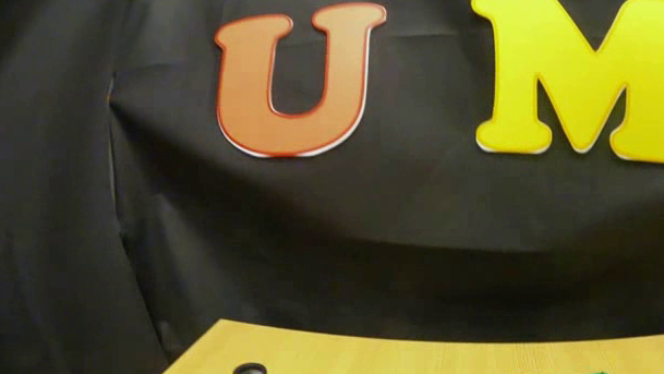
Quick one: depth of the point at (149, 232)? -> 617 mm
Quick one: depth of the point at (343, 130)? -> 501 mm
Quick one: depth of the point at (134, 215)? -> 615 mm
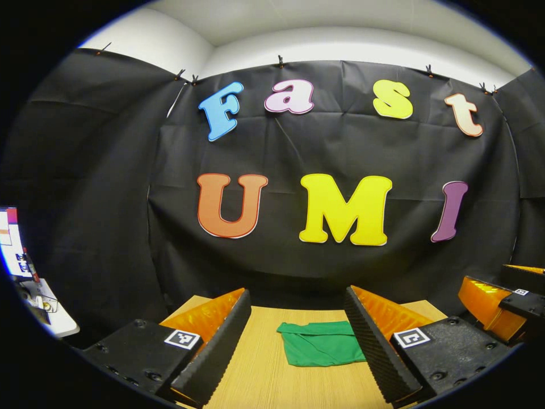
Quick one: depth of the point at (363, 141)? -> 622 mm
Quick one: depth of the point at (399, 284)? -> 590 mm
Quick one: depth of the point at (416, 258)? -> 556 mm
